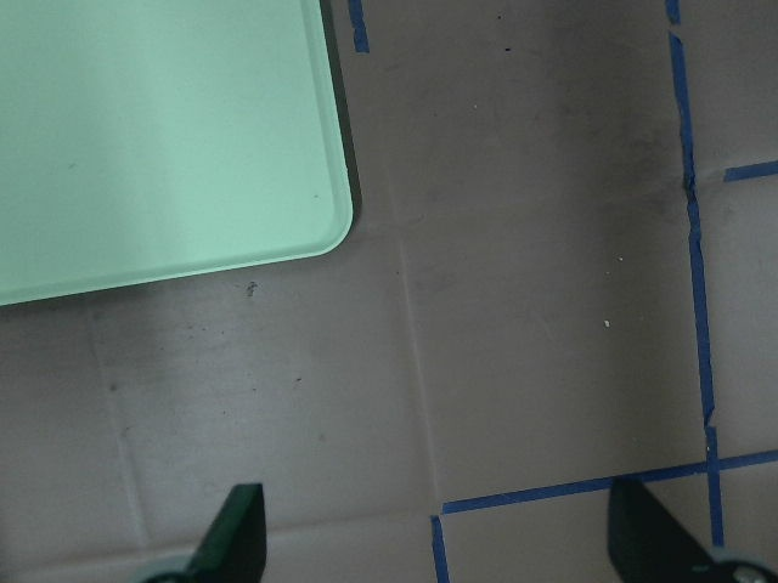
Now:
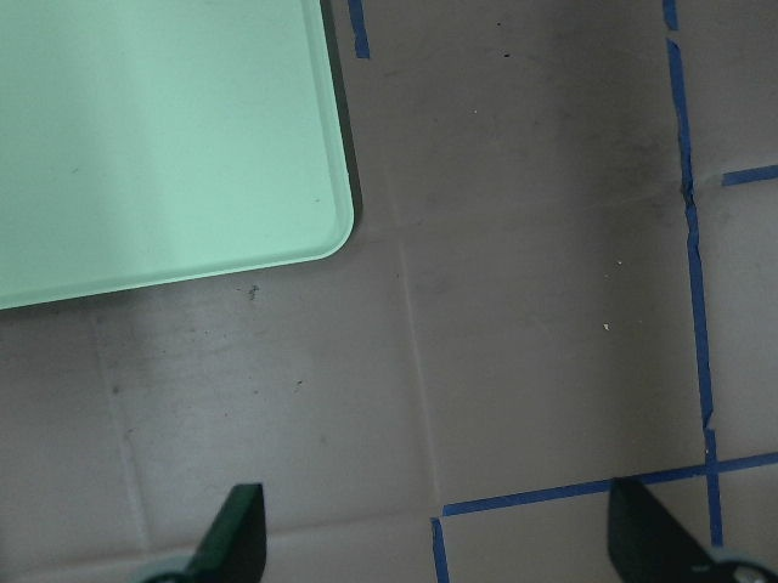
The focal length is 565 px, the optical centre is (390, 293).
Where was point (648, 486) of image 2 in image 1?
[648, 484]
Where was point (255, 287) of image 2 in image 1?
[254, 283]
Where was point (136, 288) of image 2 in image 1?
[133, 285]
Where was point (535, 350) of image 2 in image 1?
[535, 347]
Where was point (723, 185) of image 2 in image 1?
[725, 180]
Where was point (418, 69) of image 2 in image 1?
[418, 64]
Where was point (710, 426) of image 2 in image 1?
[711, 424]
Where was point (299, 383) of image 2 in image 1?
[298, 380]
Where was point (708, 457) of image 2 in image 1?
[709, 454]
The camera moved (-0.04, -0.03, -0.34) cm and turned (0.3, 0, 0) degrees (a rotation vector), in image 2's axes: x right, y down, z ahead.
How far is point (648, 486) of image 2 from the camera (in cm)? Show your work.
Same point in image 1: (648, 484)
Lens distortion: small
Corrected for the turn = (648, 484) rotated by (-0.3, 0, 0) degrees = (648, 487)
Shift in y = 487 - 486 = 1 px, too small to triangulate
Depth by eye ~ 47.8 cm
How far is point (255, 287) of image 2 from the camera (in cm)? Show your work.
Same point in image 1: (254, 283)
Lens distortion: small
Corrected for the turn = (254, 283) rotated by (-0.3, 0, 0) degrees = (254, 286)
Shift in x = 254 - 255 = -1 px, too small to triangulate
Depth by eye ~ 44.7 cm
